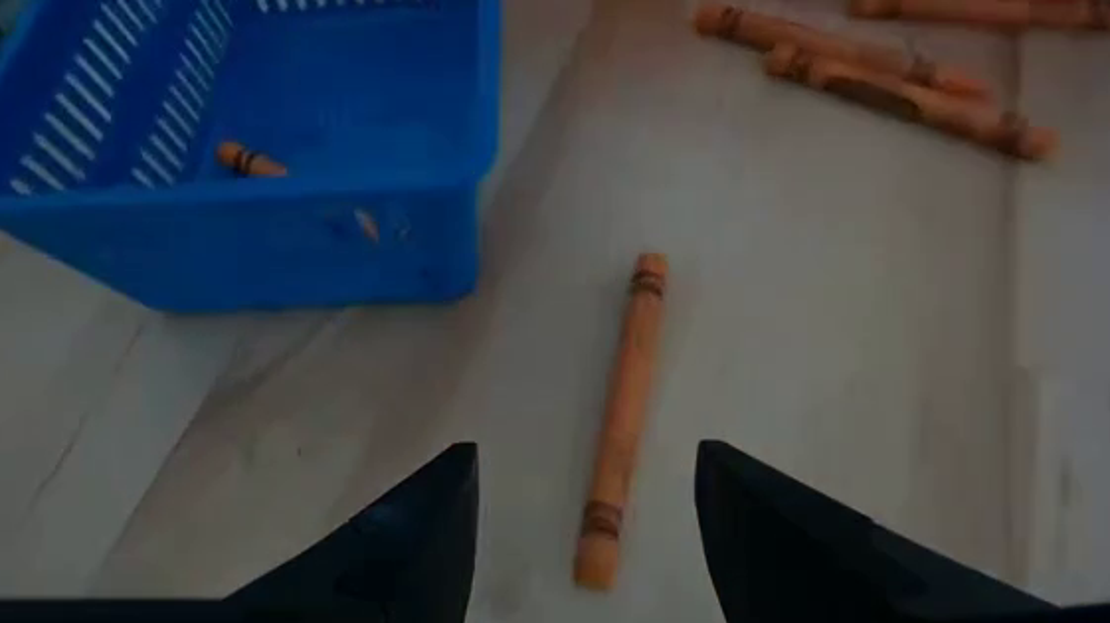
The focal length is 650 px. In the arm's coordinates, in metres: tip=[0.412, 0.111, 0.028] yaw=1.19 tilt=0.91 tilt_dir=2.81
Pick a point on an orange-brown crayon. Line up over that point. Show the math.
Orange-brown crayon: at (622, 418)
Where the gripper would land: (587, 518)
Gap right in the image ≈ 0.009 m
Gap up in the image ≈ 0.022 m
Image right, in the arm's axes = (cos(yaw), sin(yaw)) = (cos(1.19), sin(1.19)) = (0.372, 0.928)
Image up, in the arm's axes = (-sin(yaw), cos(yaw)) = (-0.928, 0.372)
Move = gap right · image right + gap up · image up = 0.009 · (0.372, 0.928) + 0.022 · (-0.928, 0.372) = (-0.017, 0.017) m
New position = tip + move = (0.412, 0.111) + (-0.017, 0.017) = (0.395, 0.128) m
Distance to move = √((-0.017)² + 0.017²) = 0.024 m
Lined up already (within 0.02 m)? 0.024 ≥ 0.02, so no
